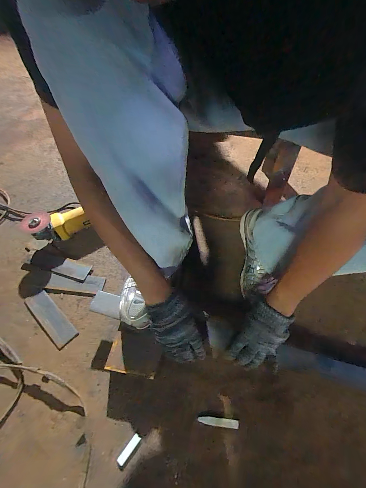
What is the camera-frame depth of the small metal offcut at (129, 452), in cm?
38.9
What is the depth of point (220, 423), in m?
0.41
